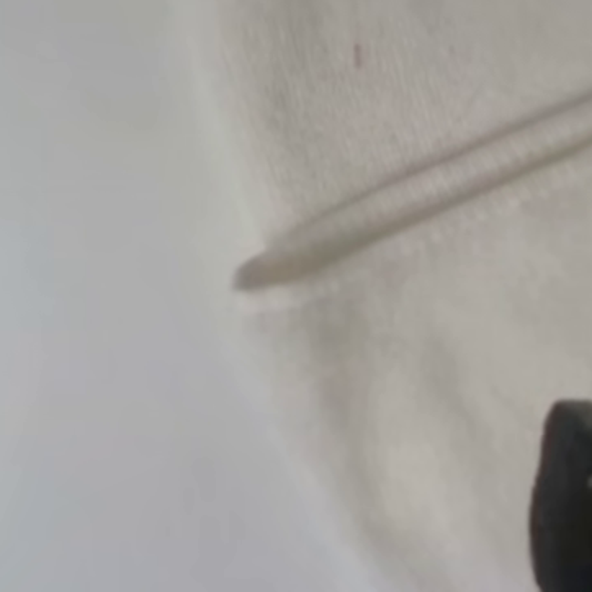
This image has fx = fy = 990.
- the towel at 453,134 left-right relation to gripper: right
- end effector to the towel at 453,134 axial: 0.10 m
